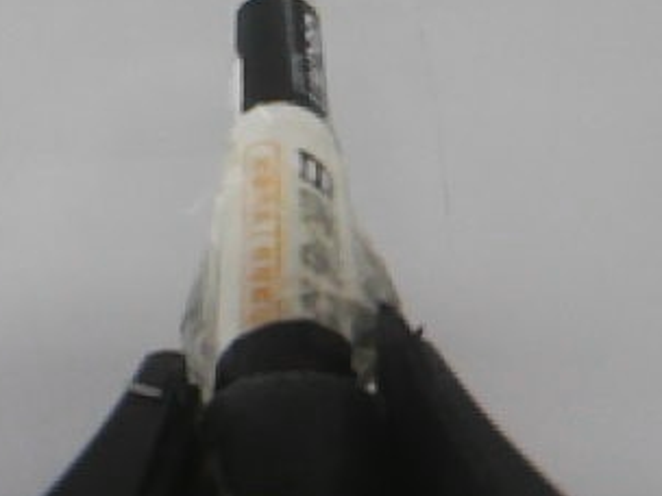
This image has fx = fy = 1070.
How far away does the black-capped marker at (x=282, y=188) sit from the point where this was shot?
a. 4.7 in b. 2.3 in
a. 4.7 in
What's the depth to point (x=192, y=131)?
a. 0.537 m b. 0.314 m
b. 0.314 m
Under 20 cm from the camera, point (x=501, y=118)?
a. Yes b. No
b. No
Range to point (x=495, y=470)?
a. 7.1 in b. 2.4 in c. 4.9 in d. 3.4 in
d. 3.4 in
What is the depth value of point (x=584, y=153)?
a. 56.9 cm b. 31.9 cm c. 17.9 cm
b. 31.9 cm
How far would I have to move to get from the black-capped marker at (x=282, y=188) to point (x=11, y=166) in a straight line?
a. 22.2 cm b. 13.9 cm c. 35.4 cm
a. 22.2 cm
